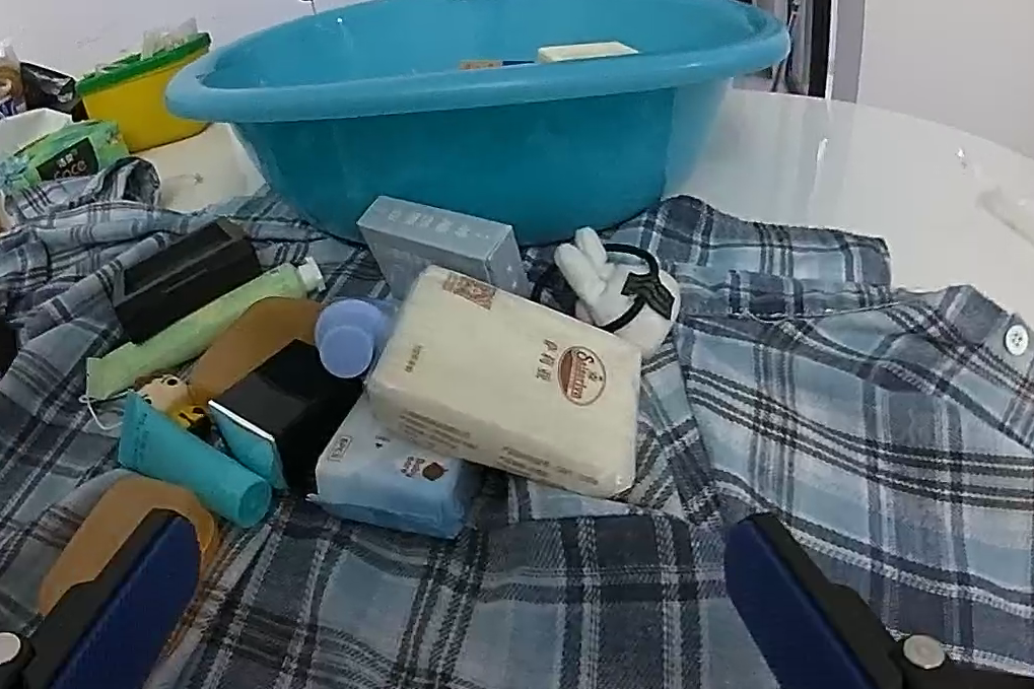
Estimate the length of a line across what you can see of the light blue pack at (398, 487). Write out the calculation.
True span ≈ 4.7 cm
Opposite edges: (329, 441), (462, 531)
Apparent span = √((462 - 329)² + (531 - 441)²) = 161 px
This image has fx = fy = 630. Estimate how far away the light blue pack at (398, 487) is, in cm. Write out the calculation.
Distance = focal length · true span / apparent span = 630 · 4.7 / 161 = 18.4 cm
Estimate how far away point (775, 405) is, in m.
0.194
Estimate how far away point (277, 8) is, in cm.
117.6
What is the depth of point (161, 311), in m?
0.252
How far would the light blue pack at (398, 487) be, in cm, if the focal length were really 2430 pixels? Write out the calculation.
Distance = focal length · true span / apparent span = 2430 · 4.7 / 161 = 70.9 cm
